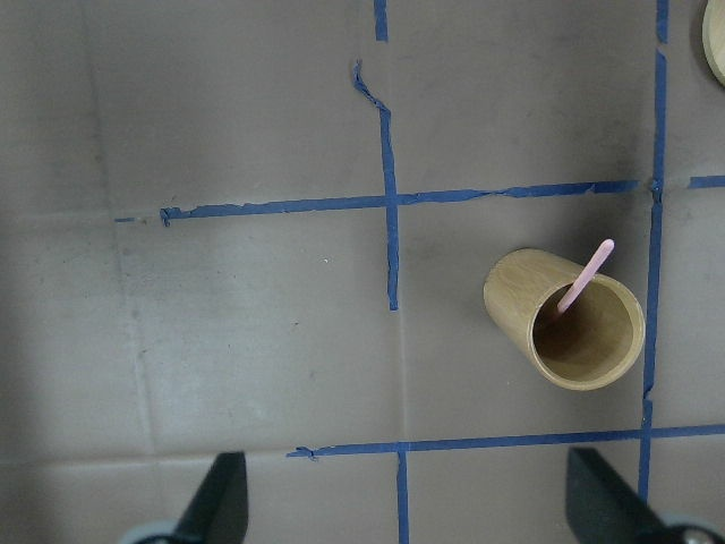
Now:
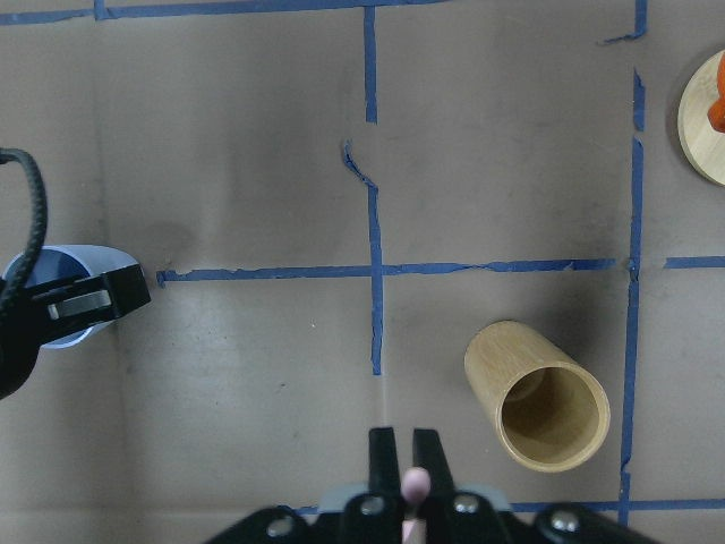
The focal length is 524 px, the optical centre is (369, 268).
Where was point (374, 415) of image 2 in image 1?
[392, 351]
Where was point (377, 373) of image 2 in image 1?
[394, 308]
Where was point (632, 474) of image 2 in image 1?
[655, 401]
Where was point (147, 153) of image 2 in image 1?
[144, 82]
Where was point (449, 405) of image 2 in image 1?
[468, 338]
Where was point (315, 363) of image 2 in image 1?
[329, 299]
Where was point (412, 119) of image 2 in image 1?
[425, 36]
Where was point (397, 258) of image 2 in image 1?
[412, 187]
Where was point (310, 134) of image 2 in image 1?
[317, 55]
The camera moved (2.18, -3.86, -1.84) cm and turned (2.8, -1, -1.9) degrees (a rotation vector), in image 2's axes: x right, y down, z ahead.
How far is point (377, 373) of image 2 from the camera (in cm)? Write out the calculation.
In image 1: (394, 308)
Lens distortion: small
Without the rotation = (394, 308) rotated by (-2.8, 1, 1.9) degrees = (402, 335)
Parallax in y = 335 - 373 = -38 px
Pixels from centre = 335 - 268 = 67 px
Depth = (focal length · move down - pixels from centre · move ahead) / parallax = (524 · (-3.86) - 67 · (-1.84)) / (-38) = (-2022.64 - (-123.28)) / (-38) = -1899.36 / (-38) = 50.0 cm
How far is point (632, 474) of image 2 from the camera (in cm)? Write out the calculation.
In image 1: (655, 401)
Lens distortion: small
Without the rotation = (655, 401) rotated by (-2.8, 1, 1.9) degrees = (666, 440)
Parallax in x = 666 - 632 = 34 px
Pixels from centre = 666 - 369 = 297 px
Depth = (focal length · move right - pixels from centre · move ahead) / parallax = (524 · 2.18 - 297 · (-1.84)) / 34 = (1142.32 - (-546.48)) / 34 = 1688.8 / 34 = 49.7 cm
